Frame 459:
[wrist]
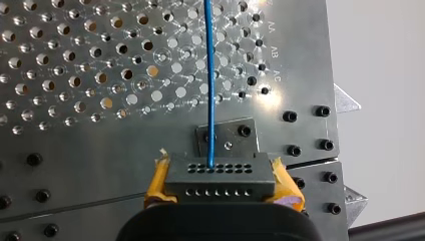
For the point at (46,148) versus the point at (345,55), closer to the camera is the point at (46,148).
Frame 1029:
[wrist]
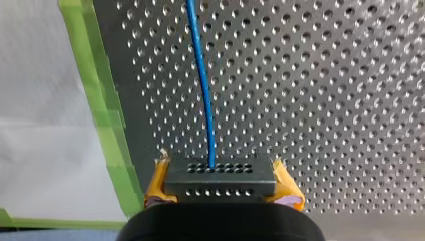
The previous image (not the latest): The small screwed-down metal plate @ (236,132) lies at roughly 25.2 cm from the camera.
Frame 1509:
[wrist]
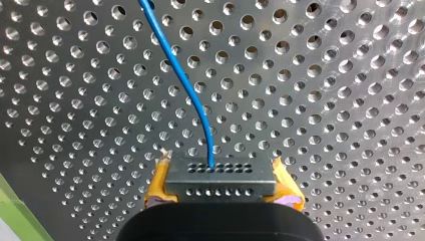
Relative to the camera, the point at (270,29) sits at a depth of 19.2 cm.
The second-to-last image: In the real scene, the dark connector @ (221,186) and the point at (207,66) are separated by 25.0 cm, point to point.
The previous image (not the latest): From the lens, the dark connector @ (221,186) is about 11.2 cm away.
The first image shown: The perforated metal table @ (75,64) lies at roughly 23.5 cm from the camera.
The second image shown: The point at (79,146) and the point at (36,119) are 6.9 cm apart.
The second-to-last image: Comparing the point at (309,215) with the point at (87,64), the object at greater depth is the point at (309,215).
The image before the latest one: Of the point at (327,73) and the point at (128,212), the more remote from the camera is the point at (128,212).
